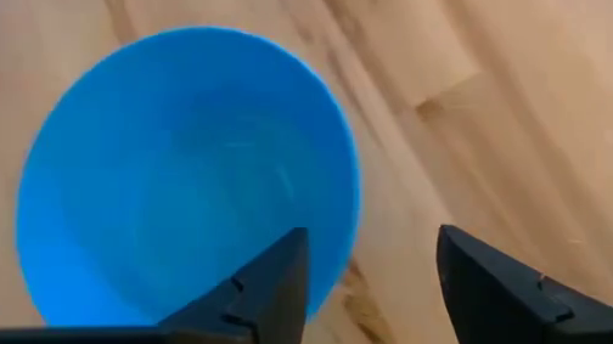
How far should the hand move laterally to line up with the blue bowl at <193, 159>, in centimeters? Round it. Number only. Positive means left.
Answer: 8
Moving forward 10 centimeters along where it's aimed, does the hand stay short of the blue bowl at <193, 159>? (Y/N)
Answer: N
